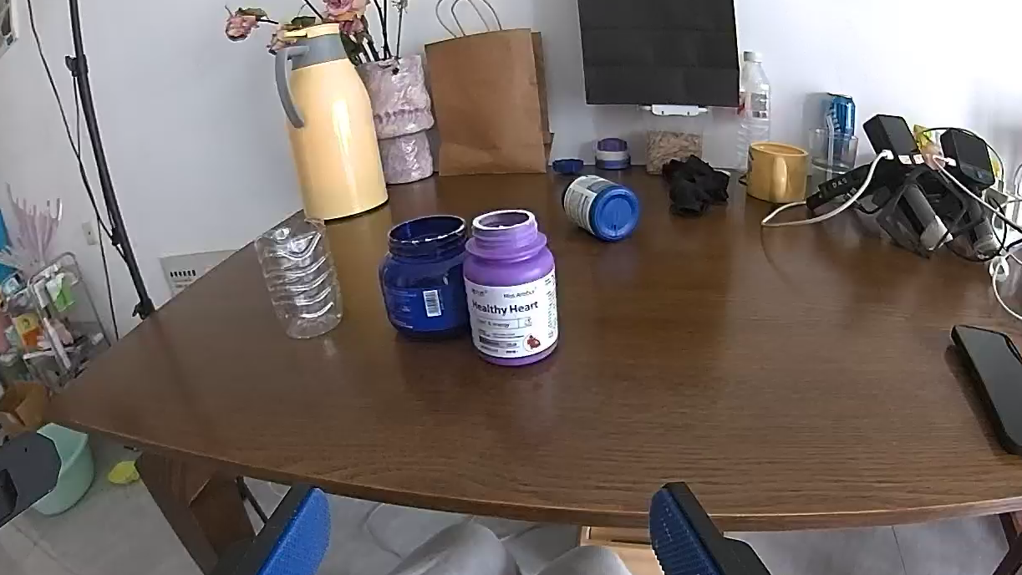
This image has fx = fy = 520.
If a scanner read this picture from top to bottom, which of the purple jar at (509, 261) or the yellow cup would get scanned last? The purple jar
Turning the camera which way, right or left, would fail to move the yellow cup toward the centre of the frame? Left
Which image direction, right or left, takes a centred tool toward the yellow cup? Right
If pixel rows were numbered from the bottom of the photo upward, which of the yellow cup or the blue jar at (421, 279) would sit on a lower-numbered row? The blue jar
